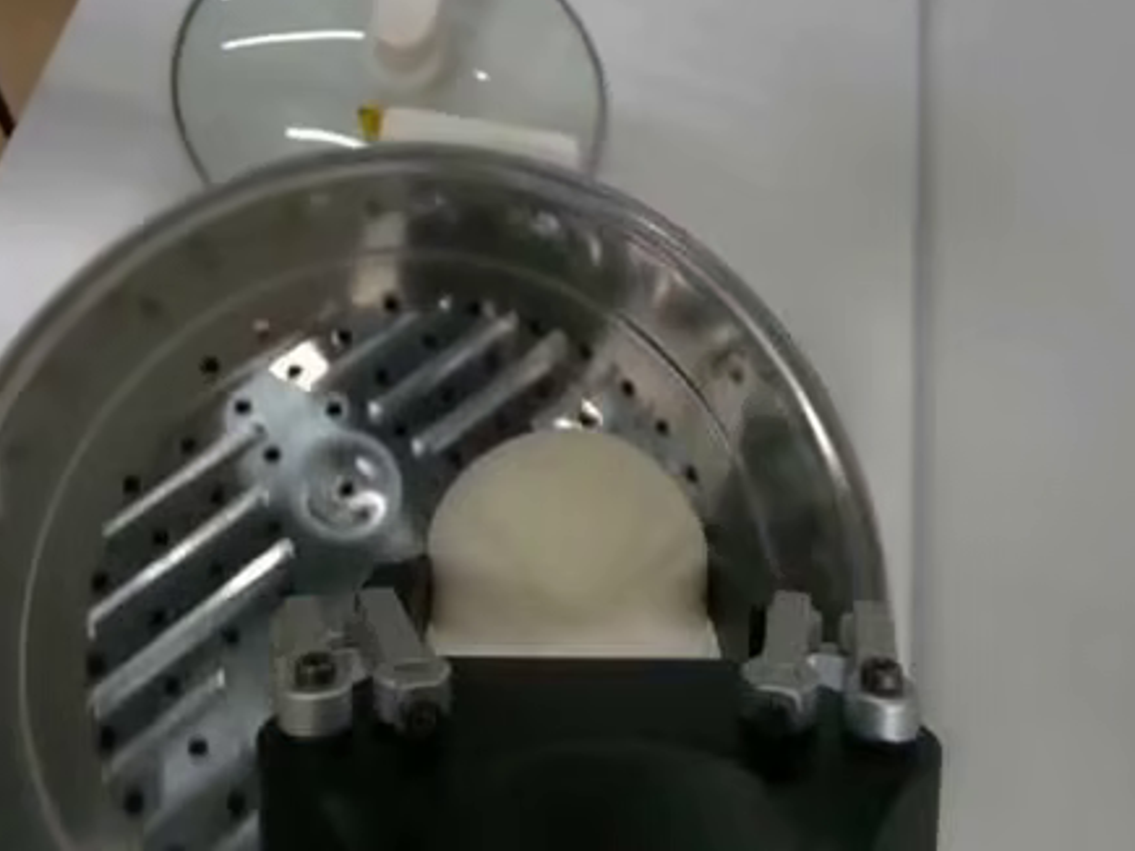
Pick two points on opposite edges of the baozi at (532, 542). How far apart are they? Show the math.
True size ≈ 7.4 cm
Edge pixels: (429, 542), (705, 542)
Size in pixels = 705 − 429 = 276 px
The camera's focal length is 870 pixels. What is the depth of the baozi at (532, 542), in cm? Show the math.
Distance from the camera = focal length × true size ÷ size in pixels = 870 × 7.4 ÷ 276 = 23.3 cm
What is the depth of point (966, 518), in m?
0.499
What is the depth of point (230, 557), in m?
0.319
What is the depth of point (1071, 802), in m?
0.377
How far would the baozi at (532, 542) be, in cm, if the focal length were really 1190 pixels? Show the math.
Distance from the camera = focal length × true size ÷ size in pixels = 1190 × 7.4 ÷ 276 = 31.9 cm
